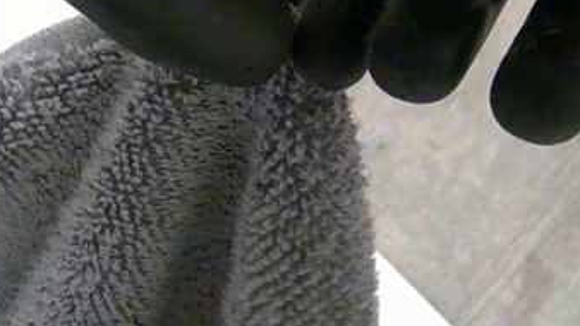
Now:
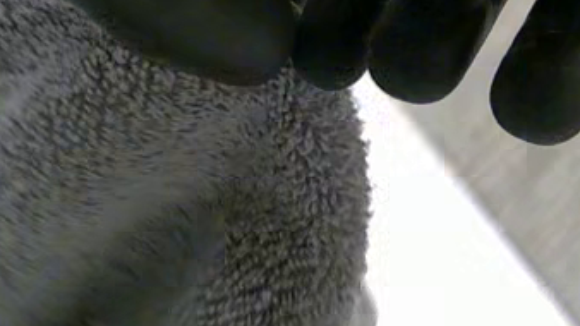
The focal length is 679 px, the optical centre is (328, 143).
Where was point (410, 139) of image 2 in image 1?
[398, 289]
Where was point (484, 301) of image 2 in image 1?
out of view
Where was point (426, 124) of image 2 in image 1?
[411, 270]
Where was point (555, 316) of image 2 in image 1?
out of view
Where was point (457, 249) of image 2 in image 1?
out of view
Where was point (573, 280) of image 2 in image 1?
out of view
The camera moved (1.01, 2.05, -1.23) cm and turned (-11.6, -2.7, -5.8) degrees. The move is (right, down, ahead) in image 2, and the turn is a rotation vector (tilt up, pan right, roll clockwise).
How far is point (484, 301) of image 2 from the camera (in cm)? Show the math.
Match in image 1: out of view, so can't triangulate
Depth by eye ≈ 64.2 cm
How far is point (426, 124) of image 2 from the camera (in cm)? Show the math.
Match in image 1: (411, 270)
Lens distortion: small
With the camera's turn undone = (411, 270) rotated by (11.6, 2.7, 5.8) degrees = (436, 141)
Disparity in y = 141 − 124 = 17 px
Pixels from centre = 141 − 143 = -2 px
Depth = (focal length × move down − pixels from centre × move ahead) / disparity = (679 × 2.05 − (-2) × (-1.23)) / 17 = (1391.95 − 2.46) / 17 = 1389.49 / 17 = 81.7 cm
